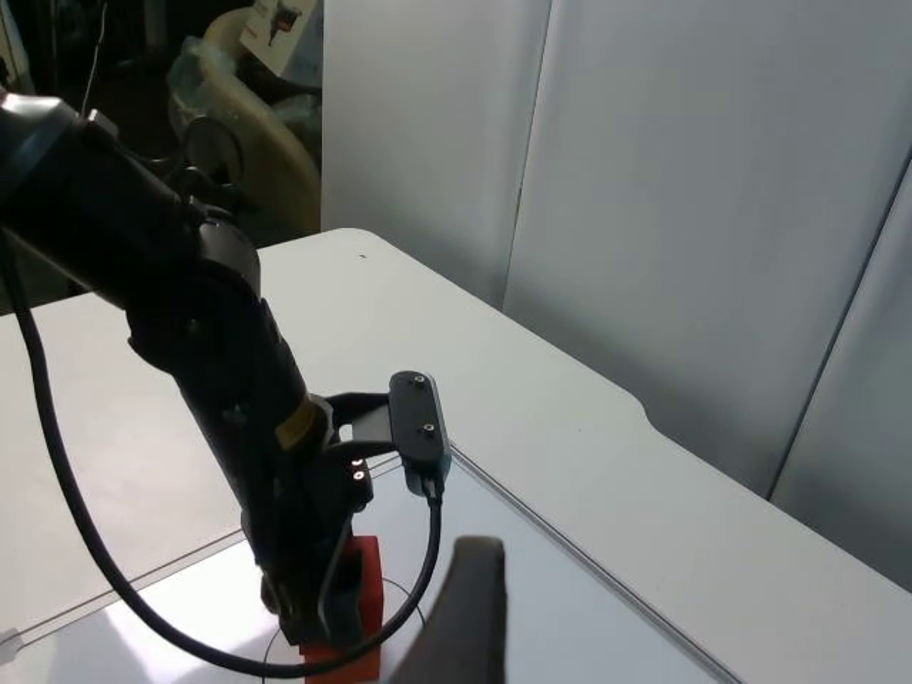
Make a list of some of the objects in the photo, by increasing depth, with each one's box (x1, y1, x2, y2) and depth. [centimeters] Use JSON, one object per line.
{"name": "white board", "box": [11, 465, 714, 684], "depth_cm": 63.8}
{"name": "white cardboard box", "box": [241, 0, 323, 87], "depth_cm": 194.6}
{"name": "beige chair", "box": [171, 9, 321, 235], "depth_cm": 195.5}

